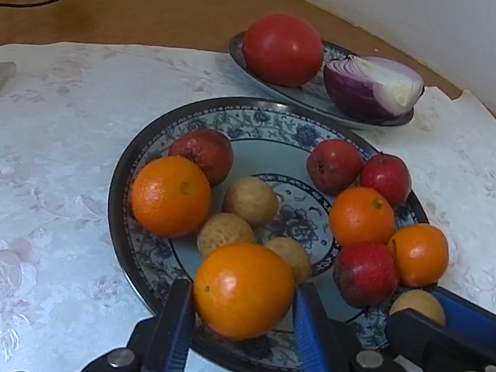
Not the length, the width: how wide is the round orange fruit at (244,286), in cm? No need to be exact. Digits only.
3
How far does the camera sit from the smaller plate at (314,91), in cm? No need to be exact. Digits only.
29
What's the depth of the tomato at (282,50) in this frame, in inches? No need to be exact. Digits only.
10
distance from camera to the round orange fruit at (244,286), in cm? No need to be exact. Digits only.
10
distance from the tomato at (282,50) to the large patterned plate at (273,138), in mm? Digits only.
77
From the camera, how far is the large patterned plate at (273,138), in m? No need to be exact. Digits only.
0.22
